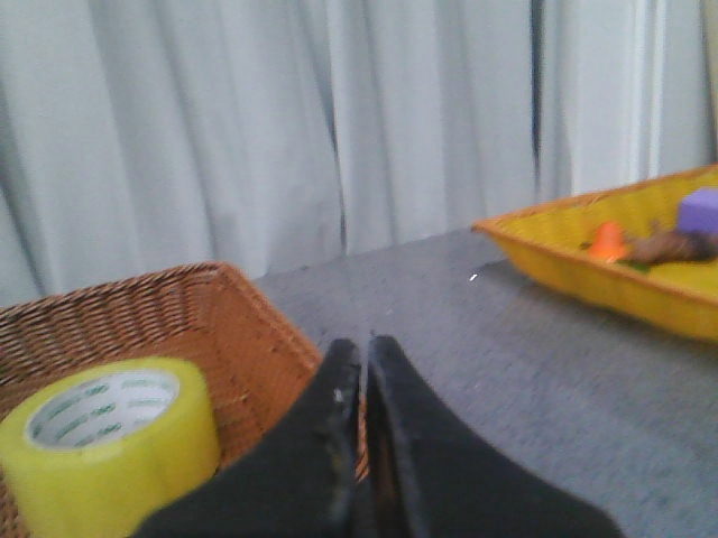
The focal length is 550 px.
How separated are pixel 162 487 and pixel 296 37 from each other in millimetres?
484

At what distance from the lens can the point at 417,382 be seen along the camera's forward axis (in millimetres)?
90

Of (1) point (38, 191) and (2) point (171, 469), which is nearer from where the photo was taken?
(2) point (171, 469)

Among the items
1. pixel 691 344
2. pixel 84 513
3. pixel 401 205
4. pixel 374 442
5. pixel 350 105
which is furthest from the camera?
pixel 401 205

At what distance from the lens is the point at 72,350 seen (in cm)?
46.3

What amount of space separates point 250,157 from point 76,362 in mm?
277

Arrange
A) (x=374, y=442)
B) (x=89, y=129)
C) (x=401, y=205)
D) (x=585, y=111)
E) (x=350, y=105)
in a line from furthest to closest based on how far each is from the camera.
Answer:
(x=585, y=111) > (x=401, y=205) > (x=350, y=105) > (x=89, y=129) > (x=374, y=442)

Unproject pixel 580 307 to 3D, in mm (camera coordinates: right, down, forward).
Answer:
(207, 57, 522)

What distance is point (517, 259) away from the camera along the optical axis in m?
0.552

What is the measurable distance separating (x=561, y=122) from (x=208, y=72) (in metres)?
0.534

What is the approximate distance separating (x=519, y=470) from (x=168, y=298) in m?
0.474

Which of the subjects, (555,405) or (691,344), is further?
(691,344)

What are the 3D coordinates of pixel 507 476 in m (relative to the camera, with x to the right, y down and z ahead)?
(0.017, 0.026, 0.063)

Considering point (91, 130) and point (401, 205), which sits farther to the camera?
point (401, 205)

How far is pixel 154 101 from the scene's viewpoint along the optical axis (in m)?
0.577

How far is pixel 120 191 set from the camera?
1.884 feet

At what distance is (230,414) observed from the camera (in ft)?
1.246

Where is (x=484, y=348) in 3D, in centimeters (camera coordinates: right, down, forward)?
(10.5, 8.6, 46.8)

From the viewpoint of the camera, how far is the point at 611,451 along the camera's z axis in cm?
33.6

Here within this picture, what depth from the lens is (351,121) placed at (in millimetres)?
664

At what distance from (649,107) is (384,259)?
0.551 m

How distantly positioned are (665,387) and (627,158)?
642 millimetres

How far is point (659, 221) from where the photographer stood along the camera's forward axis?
2.214ft
